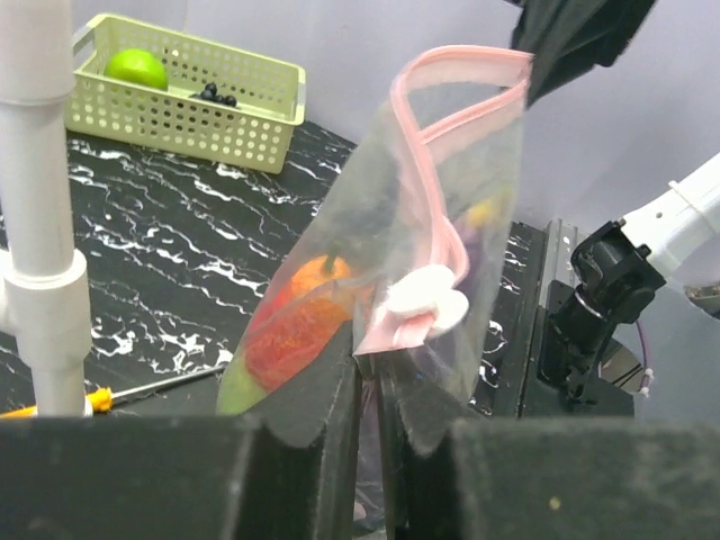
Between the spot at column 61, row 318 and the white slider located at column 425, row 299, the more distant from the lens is the spot at column 61, row 318.
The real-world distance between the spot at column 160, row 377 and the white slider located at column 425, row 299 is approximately 357 millimeters.
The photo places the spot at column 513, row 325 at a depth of 585 millimeters.
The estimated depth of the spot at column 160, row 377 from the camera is 400 millimeters.
